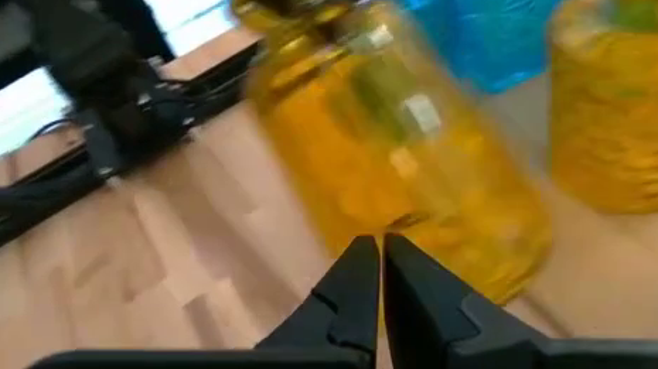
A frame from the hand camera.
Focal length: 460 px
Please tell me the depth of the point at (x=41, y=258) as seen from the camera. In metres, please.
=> Around 0.49 m.
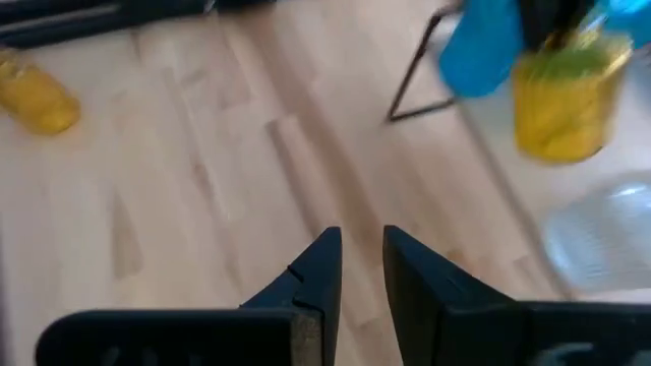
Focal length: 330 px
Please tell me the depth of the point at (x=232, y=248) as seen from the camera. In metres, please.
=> Around 0.38 m.
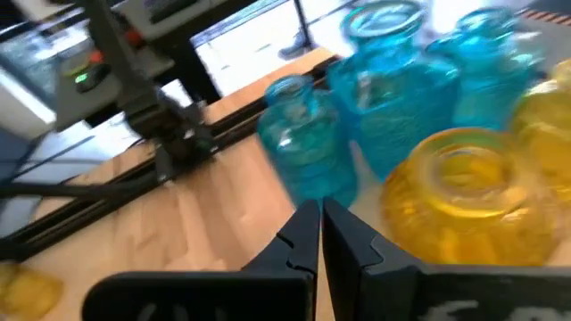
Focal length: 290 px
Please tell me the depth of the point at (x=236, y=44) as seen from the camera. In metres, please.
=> Around 3.21 m.
